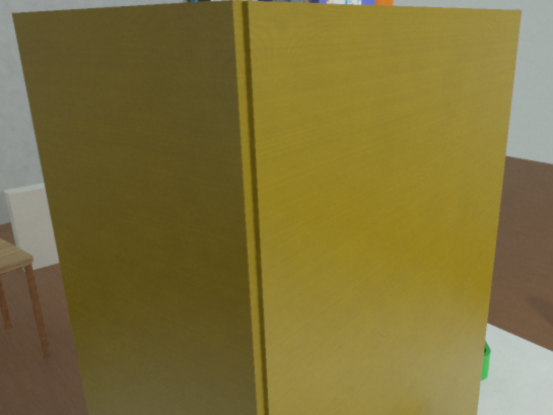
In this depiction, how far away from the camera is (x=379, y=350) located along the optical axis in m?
0.45

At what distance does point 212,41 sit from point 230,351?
183mm

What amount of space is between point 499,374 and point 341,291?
0.63 metres

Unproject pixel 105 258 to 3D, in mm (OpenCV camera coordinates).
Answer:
(-125, 37, 395)

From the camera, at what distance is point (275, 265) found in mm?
312

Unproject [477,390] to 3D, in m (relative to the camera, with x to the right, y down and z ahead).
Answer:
(0.291, 0.265, 0.753)

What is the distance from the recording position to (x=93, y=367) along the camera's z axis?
0.46 m

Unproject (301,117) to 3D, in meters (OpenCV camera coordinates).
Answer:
(0.015, -0.052, 0.307)

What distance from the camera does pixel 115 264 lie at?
0.39 m

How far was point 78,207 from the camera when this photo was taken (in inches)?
15.68

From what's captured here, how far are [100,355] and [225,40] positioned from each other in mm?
296

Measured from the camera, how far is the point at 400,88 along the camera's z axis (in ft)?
1.30

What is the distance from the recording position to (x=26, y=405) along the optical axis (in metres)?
1.99

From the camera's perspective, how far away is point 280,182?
0.30 metres

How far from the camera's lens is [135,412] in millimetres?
433
